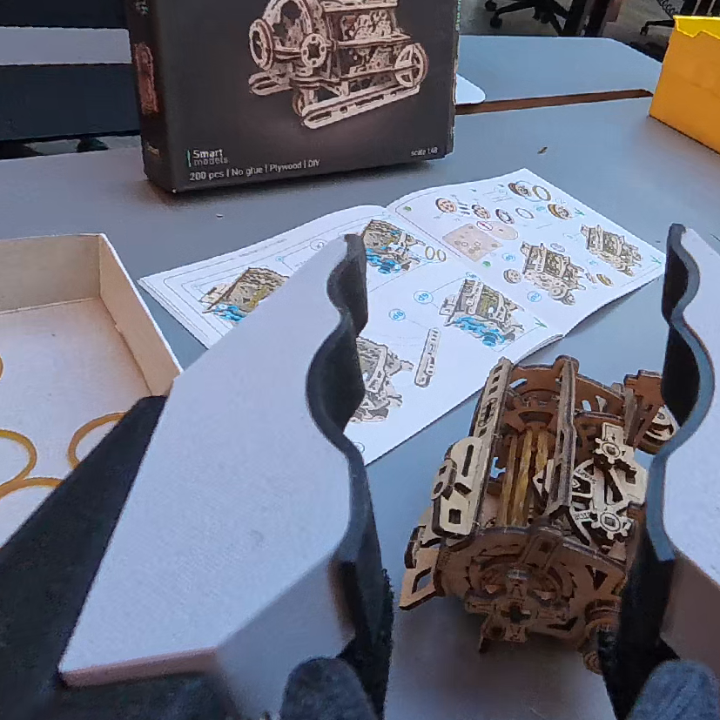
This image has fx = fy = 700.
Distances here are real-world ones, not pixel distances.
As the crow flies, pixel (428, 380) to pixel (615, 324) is 133 millimetres.
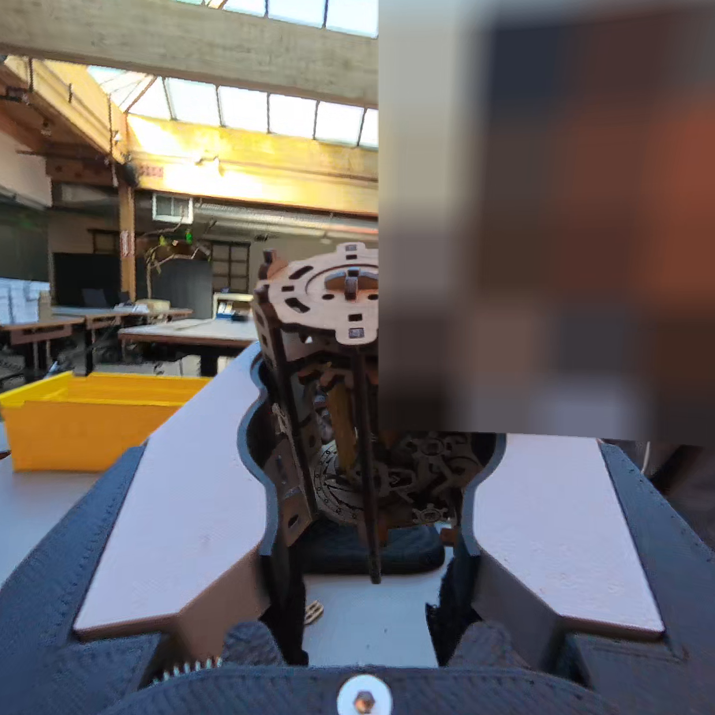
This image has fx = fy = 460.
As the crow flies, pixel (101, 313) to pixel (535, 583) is 5329 millimetres.
